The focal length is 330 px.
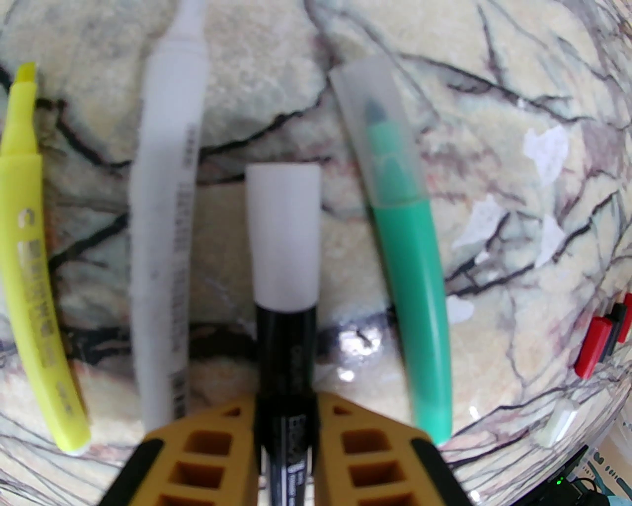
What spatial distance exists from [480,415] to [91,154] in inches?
7.10

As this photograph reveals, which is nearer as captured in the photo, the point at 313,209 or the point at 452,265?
the point at 313,209

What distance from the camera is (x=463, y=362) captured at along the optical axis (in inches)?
4.12

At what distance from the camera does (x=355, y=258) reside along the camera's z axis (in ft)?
0.286

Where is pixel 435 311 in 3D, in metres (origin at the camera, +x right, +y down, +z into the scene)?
(0.039, 0.018, 0.080)

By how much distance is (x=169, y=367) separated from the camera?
72 mm

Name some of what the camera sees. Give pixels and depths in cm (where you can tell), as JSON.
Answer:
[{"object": "uncapped white pen", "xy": [166, 237], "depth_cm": 6.7}, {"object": "black pen", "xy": [286, 345], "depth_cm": 7.3}, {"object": "uncapped yellow highlighter", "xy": [29, 276], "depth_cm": 6.3}, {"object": "white cap", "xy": [284, 232], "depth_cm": 6.7}, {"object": "clear cap", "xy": [380, 133]}, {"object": "green pen", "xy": [417, 297], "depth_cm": 7.9}]

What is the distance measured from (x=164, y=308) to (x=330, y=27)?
0.265 ft

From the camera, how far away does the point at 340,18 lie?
0.235 feet

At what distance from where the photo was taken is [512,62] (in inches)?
3.21

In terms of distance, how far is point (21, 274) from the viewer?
0.062m

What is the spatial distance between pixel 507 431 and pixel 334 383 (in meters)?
0.132

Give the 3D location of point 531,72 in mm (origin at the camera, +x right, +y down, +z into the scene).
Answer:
(93, -65, 84)

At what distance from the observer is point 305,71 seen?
0.074 meters

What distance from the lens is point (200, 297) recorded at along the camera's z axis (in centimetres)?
8.3

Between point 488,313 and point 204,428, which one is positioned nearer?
point 204,428

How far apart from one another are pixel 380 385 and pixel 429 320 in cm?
3.3
